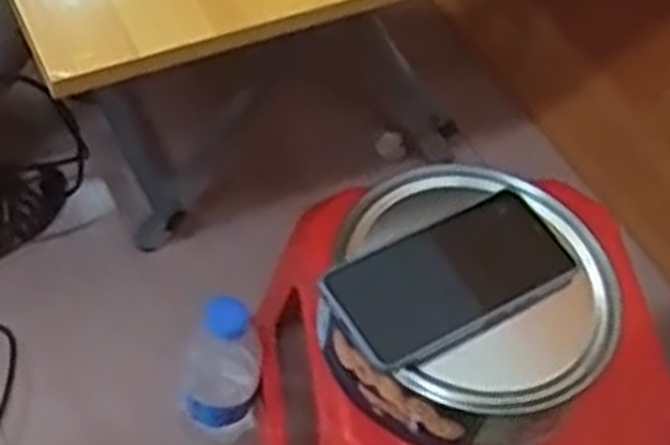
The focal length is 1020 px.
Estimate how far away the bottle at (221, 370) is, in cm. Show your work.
Opposite edges: (235, 297), (210, 440)
Actual size ~ 12.8 cm
Apparent size = sqrt((235 - 210)**2 + (440 - 297)**2) = 145 px
Distance from the camera = focal length * actual size / apparent size = 1020 * 12.8 / 145 = 90.0 cm
